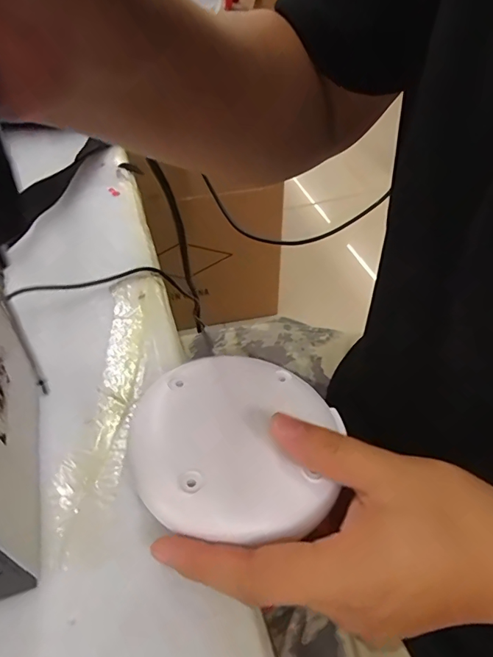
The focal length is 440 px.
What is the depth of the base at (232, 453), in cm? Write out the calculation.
Edges: (129, 434), (346, 434)
True span ≈ 10.9 cm
Span in the image = 346 - 129 = 217 px
Depth = focal length × true span / span in the image = 440 × 10.9 / 217 = 22.1 cm
